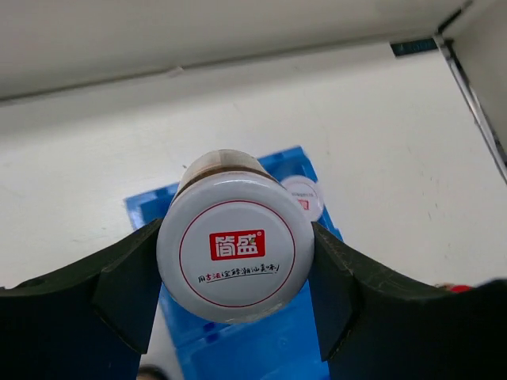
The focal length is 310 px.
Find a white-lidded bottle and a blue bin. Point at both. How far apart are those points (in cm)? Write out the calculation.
White-lidded bottle: pixel (234, 243), depth ≈ 11.3 cm
Blue bin: pixel (273, 347), depth ≈ 39.7 cm
Difference across the image ≈ 18.5 cm
Depth difference = 39.7 - 11.3 = 28.4 cm
Straight-line distance = sqrt(difference across the image^2 + depth difference^2) = sqrt(18.5^2 + 28.4^2) = 33.9 cm
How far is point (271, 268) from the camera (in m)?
0.117
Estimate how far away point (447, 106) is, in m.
0.570
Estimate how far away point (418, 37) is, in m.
0.595
